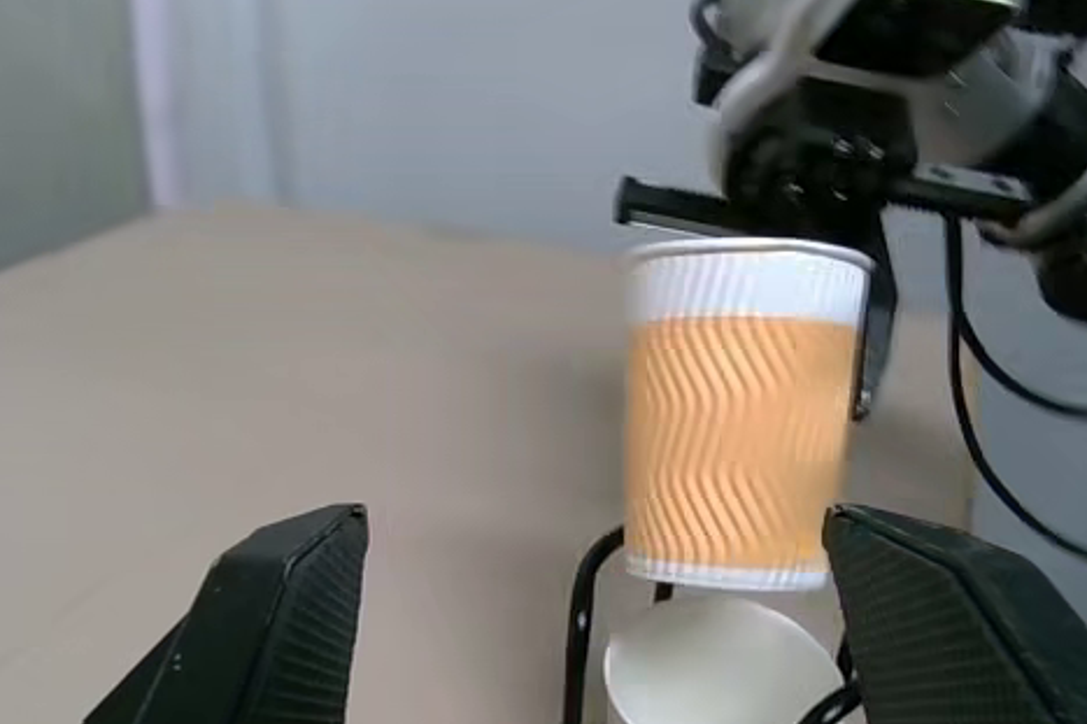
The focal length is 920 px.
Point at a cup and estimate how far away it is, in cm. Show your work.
Location: (743, 322)
Opposite edges: (737, 587), (752, 240)
Size in the image = √((752 − 737)² + (587 − 240)²) = 347 px
Physical size ≈ 8.8 cm
Distance from the camera = focal length × physical size ÷ size in the image = 920 × 8.8 ÷ 347 = 23.3 cm
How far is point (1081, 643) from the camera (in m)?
0.068
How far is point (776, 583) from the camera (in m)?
0.240
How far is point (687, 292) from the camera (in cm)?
23.4
